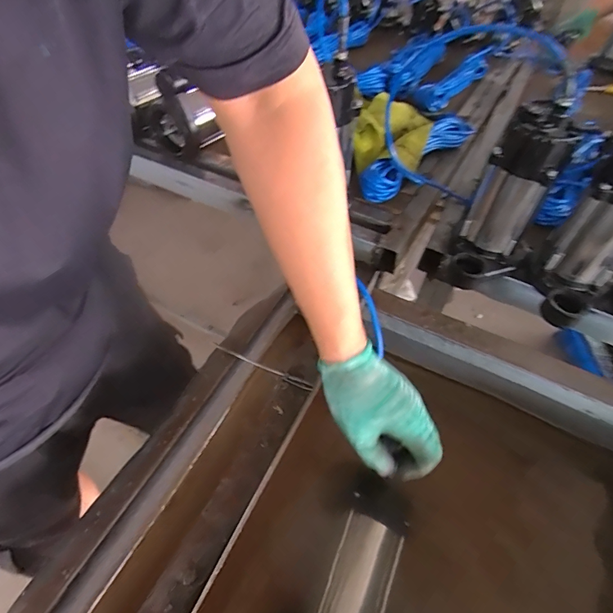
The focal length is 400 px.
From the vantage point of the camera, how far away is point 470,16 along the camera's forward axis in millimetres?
1233

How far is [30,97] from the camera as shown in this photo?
7.97 inches

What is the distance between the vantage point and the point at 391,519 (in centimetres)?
52.8

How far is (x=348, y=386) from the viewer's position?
0.38 meters

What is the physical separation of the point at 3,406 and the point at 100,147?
0.28 meters

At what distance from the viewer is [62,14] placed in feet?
0.67

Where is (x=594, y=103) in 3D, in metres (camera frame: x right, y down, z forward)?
(0.910, -0.642, 1.255)

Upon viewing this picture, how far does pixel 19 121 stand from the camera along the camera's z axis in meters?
0.20

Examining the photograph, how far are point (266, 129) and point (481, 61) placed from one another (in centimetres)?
124.5

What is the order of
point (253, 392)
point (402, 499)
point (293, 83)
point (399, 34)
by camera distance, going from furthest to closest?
point (399, 34) > point (253, 392) > point (402, 499) > point (293, 83)

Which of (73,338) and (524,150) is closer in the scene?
(73,338)

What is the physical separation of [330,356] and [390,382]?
2.60 inches

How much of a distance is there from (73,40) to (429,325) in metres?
0.53

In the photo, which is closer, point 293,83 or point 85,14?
point 85,14

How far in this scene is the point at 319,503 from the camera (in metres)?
0.56

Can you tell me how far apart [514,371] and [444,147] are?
586mm

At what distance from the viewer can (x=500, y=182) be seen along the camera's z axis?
1.863 ft

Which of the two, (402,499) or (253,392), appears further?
(253,392)

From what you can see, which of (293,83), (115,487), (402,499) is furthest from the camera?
(402,499)

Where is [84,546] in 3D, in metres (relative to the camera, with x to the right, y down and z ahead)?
(-0.216, 0.234, 0.387)

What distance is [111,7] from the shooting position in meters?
0.22

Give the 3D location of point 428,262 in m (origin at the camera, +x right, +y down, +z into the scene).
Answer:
(0.223, -0.080, 0.730)

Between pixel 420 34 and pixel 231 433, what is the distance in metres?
1.44
